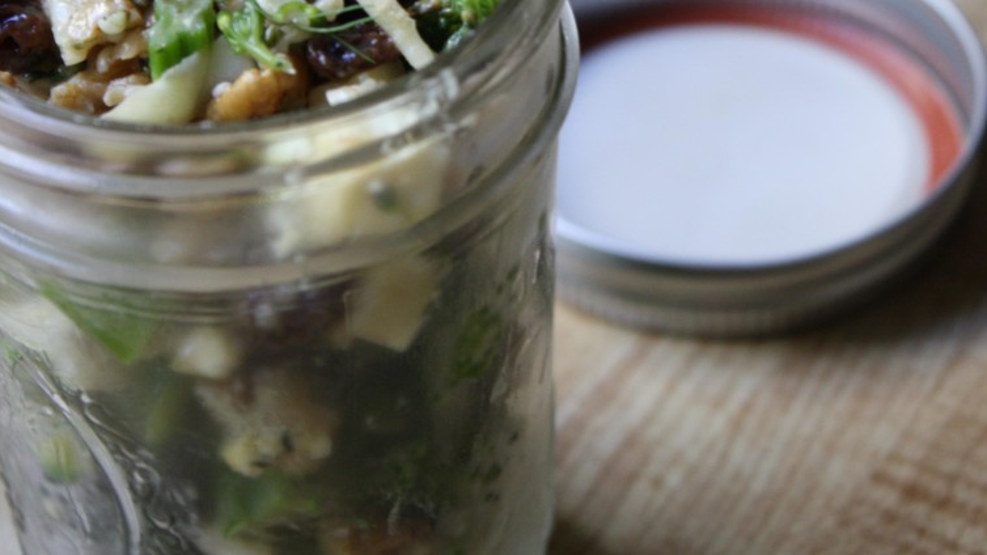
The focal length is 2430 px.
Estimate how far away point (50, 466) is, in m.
0.33
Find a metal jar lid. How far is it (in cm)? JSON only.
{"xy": [757, 127], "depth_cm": 43.3}
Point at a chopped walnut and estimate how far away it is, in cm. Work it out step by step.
Location: (270, 420)
Edges: (197, 393), (331, 444)
Apparent size = sqrt((331 - 197)**2 + (444 - 393)**2) = 143 px
Actual size ~ 1.8 cm
Depth = focal length * actual size / apparent size = 2430 * 1.8 / 143 = 30.6 cm
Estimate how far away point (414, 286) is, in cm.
29.6
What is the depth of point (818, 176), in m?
0.42
